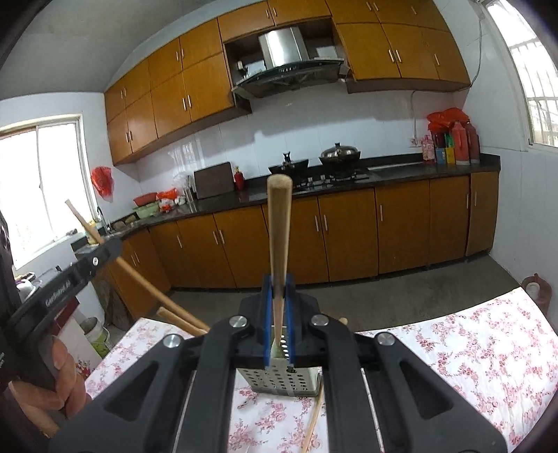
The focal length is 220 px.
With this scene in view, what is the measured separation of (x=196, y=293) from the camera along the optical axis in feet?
6.20

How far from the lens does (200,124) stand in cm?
167.7

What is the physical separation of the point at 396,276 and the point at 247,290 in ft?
4.09

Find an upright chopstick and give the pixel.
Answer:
[279,236]

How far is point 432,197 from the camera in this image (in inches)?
46.55

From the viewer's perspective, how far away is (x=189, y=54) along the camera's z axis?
1.30m

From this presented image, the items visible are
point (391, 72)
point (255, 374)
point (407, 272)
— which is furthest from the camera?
point (407, 272)

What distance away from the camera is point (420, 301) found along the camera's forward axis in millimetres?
1146

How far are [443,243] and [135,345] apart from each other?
187.9 centimetres

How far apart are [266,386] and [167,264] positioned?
6.078 ft

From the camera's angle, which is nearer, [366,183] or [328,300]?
[366,183]

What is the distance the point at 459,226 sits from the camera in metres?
1.19

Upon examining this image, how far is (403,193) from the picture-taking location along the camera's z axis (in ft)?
4.03

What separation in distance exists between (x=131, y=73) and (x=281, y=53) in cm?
163.5

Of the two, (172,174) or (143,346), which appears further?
(172,174)

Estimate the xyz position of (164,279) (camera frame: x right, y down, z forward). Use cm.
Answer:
(-112.3, 51.8, 185.8)

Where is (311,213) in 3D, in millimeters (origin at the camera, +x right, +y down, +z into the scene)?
(223, -93, 1404)

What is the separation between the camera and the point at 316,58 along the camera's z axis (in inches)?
43.98

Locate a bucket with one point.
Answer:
(96,336)

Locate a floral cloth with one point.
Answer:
(470, 348)
